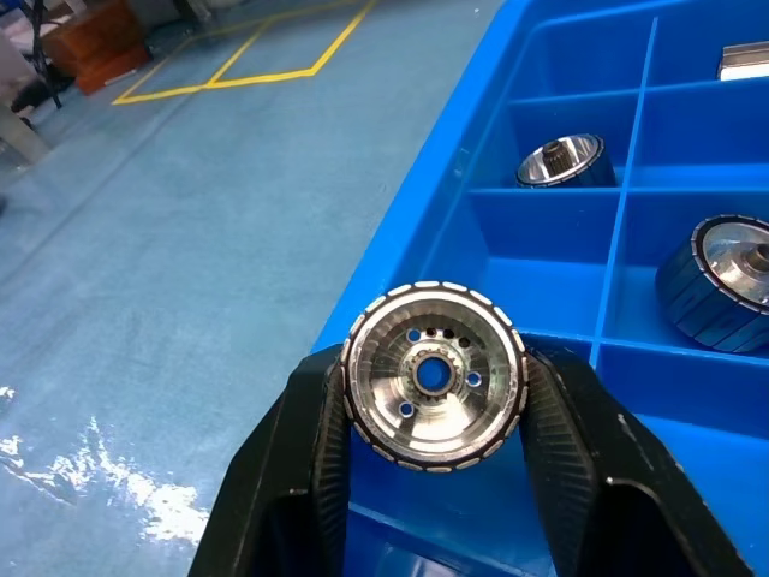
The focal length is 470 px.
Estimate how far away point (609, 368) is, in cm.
13.1
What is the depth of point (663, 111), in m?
0.178
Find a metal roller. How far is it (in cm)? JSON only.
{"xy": [434, 361], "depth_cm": 9.6}
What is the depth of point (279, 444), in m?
0.069
